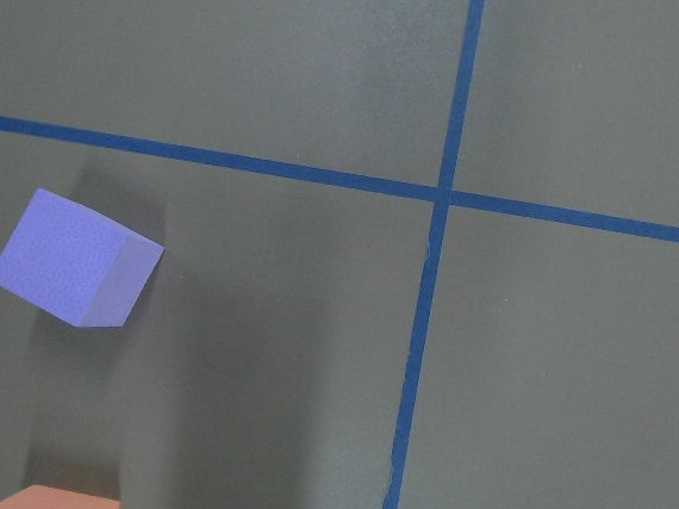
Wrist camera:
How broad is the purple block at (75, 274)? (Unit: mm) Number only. 82
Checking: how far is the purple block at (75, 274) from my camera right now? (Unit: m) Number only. 0.317
